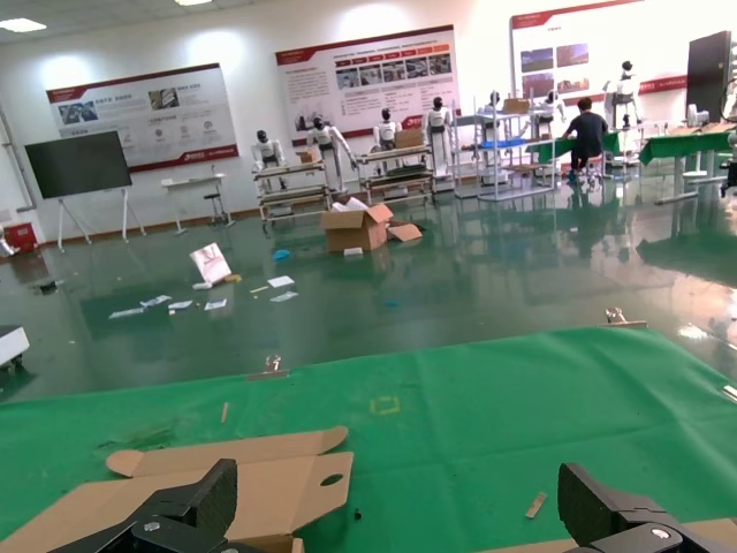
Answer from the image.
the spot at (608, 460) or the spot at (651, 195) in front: spot at (608, 460)
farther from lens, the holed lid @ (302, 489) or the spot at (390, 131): spot at (390, 131)
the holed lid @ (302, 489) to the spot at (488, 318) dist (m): 2.53
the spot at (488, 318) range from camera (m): 2.85
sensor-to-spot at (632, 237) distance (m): 4.08
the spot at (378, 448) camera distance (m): 0.54
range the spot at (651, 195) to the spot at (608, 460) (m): 6.12
